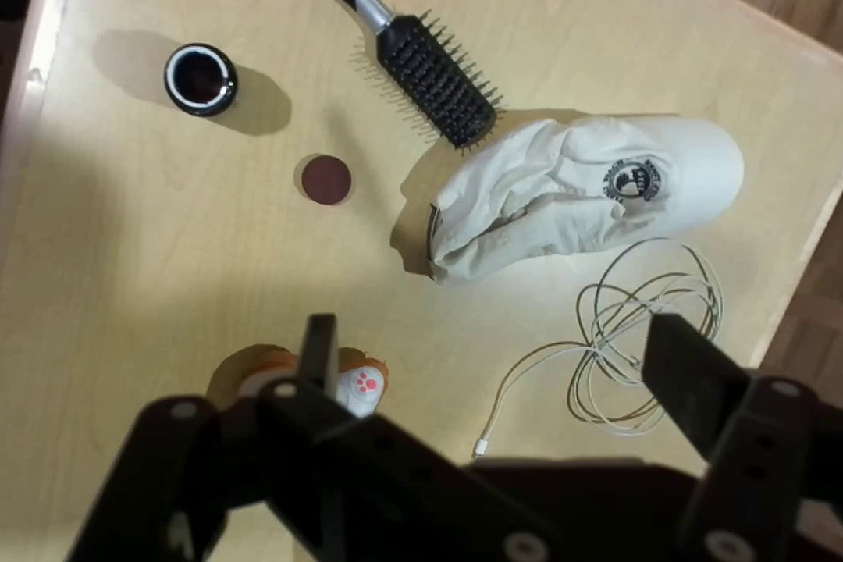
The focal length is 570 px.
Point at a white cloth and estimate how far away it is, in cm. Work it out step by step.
Position in the image: (593, 184)
Edges: (566, 125), (595, 251)
Apparent size = √((595 − 566)² + (251 − 125)²) = 129 px
True size ≈ 12.2 cm
Distance from the camera = focal length × true size / apparent size = 570 × 12.2 / 129 = 53.9 cm
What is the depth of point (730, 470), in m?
0.09
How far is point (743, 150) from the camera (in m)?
0.58
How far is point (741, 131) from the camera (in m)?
0.57
